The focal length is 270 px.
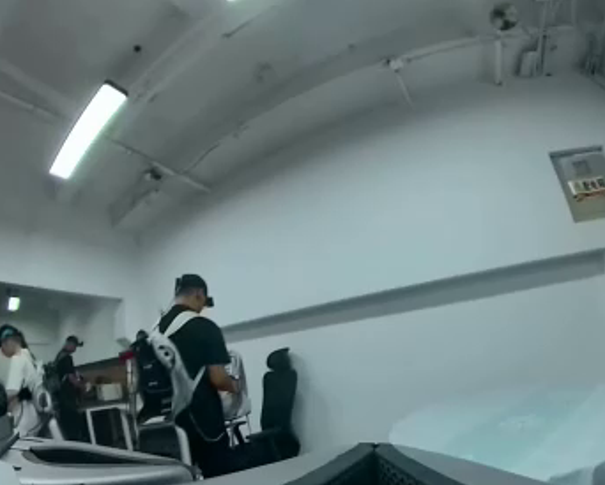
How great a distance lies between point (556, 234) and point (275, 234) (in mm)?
2106

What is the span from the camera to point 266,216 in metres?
2.514

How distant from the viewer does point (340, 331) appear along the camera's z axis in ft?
6.356

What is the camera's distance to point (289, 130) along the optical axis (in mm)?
2506

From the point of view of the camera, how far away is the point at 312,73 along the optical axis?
6.871 feet

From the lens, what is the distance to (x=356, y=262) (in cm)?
186.6

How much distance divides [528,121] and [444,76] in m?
0.743

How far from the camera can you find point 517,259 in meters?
1.266

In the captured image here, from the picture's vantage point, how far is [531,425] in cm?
47.9

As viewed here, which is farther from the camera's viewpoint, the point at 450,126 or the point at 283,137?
the point at 283,137

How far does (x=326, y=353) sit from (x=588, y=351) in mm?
1872

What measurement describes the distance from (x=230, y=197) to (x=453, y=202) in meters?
2.149

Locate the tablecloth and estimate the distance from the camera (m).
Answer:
(540, 436), 0.401 m

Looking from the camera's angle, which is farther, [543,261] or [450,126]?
[450,126]

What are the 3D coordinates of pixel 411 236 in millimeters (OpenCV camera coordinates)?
(710, -62, 1699)

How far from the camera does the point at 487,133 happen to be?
1.629 meters

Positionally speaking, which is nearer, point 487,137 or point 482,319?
point 482,319

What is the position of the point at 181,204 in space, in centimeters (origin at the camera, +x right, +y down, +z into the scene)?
(-151.3, -50.2, 348.0)
